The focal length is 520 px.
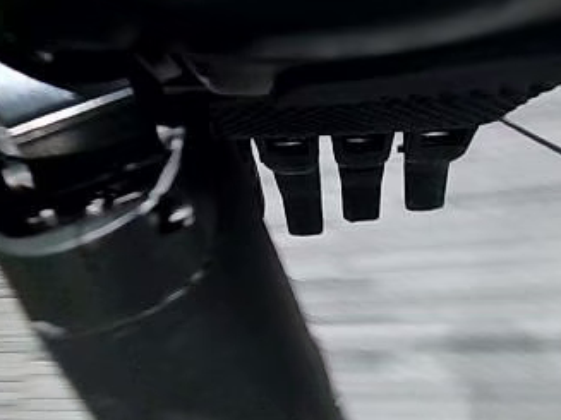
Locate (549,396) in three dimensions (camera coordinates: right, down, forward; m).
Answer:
(0.291, 0.201, 0.527)

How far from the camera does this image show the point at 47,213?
2.47 inches

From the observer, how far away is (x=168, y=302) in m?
0.06

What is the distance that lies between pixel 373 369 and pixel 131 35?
0.60 metres

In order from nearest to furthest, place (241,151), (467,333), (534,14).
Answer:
(534,14) < (241,151) < (467,333)

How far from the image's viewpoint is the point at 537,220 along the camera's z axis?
616mm

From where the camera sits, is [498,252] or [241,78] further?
[498,252]

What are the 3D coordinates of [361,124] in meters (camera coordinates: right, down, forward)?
(0.011, -0.012, 0.072)

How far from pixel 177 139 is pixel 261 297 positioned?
25mm

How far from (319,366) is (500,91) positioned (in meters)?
0.05

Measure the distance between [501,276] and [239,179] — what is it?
1.969 feet

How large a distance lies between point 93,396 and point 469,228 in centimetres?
63.3

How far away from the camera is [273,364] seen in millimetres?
73

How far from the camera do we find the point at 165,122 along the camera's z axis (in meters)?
0.06

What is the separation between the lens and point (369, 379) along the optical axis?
23.61 inches

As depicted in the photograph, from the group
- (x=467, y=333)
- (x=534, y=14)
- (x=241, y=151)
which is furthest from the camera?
(x=467, y=333)

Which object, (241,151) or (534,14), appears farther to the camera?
(241,151)

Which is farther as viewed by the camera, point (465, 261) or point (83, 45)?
point (465, 261)

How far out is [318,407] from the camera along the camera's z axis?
3.22 inches

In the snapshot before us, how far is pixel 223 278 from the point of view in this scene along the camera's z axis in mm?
68

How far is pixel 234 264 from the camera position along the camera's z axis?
6.9 cm

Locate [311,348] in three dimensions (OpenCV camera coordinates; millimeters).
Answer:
(5, 23, 84)

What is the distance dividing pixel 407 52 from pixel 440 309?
0.60 meters
